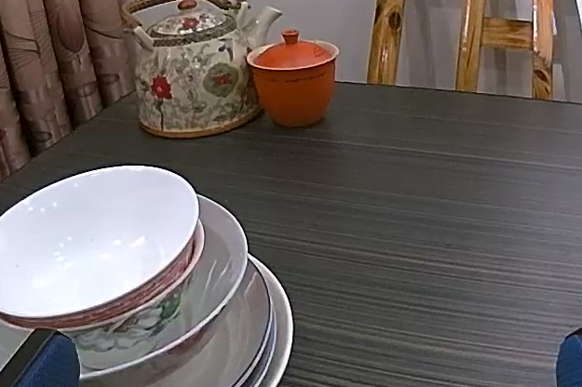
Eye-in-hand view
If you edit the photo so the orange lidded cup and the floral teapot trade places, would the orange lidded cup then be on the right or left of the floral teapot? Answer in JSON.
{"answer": "left"}

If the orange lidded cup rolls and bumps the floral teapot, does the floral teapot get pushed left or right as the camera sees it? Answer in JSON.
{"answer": "left"}

